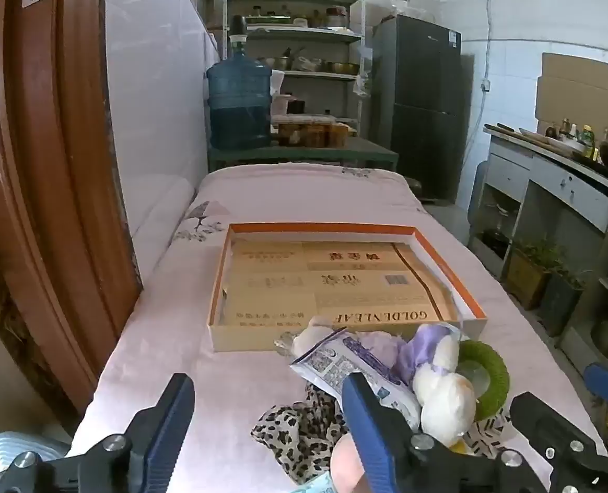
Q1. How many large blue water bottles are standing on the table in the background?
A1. One bottle

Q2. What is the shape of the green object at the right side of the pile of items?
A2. A ring

Q3. Estimate, in the real 3D scene, the distance from the brown wooden door at pixel (28, 140) to the spot at pixel (349, 469). Give it in cm.
A3. 35.2 cm

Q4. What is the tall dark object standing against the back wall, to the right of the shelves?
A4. It is a refrigerator.

Q5. The white-purple tissue pack at pixel (338, 359) to the dark fridge at pixel (421, 104), how far? Give it in cm.
A5. 240.8 cm

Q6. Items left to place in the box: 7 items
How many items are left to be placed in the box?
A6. 7 items

